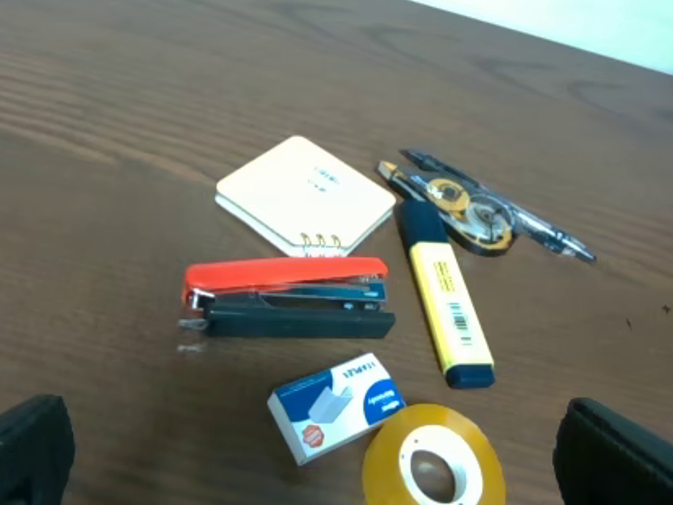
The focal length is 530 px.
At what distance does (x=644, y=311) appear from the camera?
338mm

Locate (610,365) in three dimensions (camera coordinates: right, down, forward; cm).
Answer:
(15.1, 6.3, 30.1)

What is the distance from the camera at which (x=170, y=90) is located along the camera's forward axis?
1.166 ft

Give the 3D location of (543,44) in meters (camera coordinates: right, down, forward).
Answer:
(0.224, -0.226, 0.577)

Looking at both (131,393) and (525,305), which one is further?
(525,305)

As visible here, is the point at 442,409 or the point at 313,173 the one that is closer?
the point at 442,409

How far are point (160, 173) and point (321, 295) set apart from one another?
0.416 ft

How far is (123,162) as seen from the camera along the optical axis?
301mm

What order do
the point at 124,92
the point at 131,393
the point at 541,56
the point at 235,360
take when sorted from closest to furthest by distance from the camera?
the point at 131,393
the point at 235,360
the point at 124,92
the point at 541,56

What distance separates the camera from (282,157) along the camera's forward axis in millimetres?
321

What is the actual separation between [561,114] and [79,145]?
400 mm

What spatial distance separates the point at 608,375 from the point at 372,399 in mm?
148

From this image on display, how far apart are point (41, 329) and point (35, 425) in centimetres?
16.2

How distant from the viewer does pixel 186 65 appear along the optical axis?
37.9cm

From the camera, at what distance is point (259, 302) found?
0.244m

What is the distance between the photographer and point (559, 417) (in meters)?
0.270

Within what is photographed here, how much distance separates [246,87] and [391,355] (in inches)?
8.98

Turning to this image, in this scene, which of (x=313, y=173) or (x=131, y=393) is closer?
(x=131, y=393)

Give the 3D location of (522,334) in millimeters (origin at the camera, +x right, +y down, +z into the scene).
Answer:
(102, 45, 298)

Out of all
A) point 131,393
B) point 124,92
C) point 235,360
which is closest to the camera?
point 131,393

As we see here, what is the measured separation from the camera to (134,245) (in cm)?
26.6

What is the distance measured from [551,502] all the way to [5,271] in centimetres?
26.8

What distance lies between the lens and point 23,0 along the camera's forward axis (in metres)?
0.380
